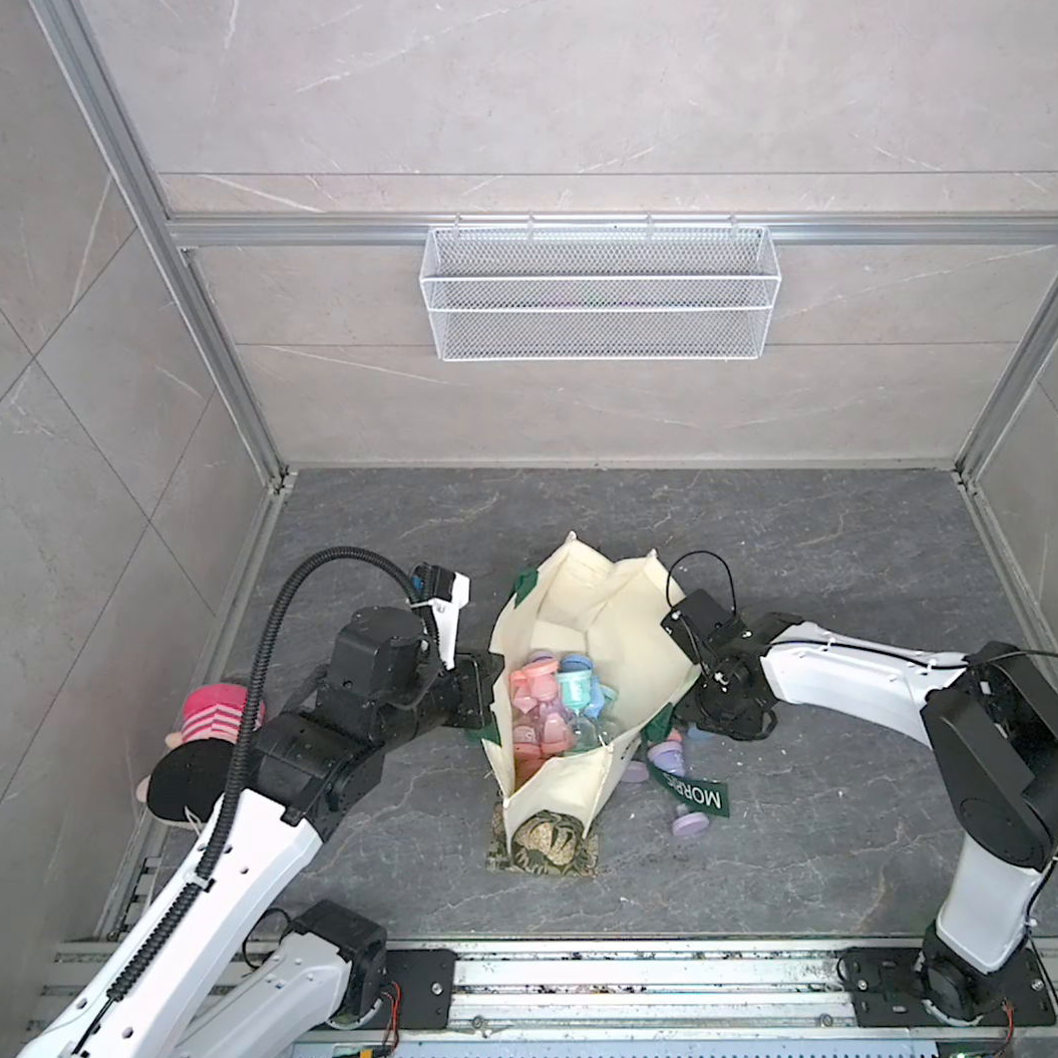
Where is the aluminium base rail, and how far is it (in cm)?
(538, 1016), 74.3 cm
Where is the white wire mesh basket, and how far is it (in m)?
(671, 305), 0.956 m
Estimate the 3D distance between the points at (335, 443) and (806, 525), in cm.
79.3
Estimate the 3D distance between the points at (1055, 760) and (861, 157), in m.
0.718
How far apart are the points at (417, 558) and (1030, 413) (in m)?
0.975
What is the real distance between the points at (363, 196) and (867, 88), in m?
0.607
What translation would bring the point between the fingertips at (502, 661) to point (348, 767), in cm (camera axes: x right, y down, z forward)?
-8.0, 3.1, -24.0
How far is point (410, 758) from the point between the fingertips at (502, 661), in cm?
26.2
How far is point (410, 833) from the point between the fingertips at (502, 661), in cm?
27.2
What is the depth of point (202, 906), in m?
0.444
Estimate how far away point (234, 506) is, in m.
1.175
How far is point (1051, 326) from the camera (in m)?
1.037
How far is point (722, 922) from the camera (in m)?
0.798
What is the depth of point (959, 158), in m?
0.891
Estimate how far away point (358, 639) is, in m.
0.538
